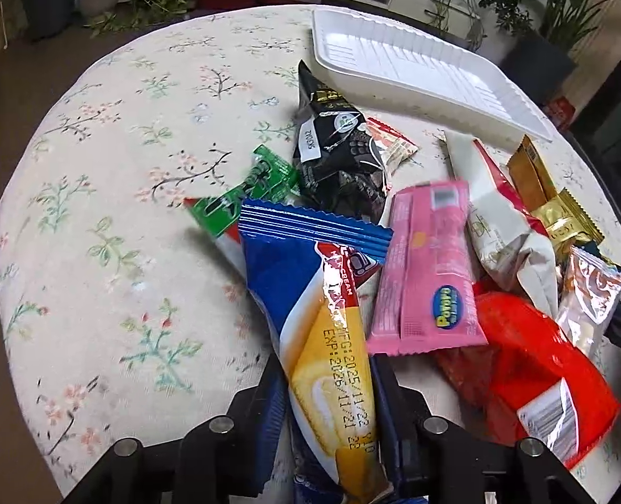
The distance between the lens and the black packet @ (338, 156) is 0.202 meters.
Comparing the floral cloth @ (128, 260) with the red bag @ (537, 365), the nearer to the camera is the red bag.
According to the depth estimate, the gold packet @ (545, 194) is 0.239 meters from the camera.
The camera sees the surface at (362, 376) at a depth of 0.094 meters.
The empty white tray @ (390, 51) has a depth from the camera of 0.405 meters.
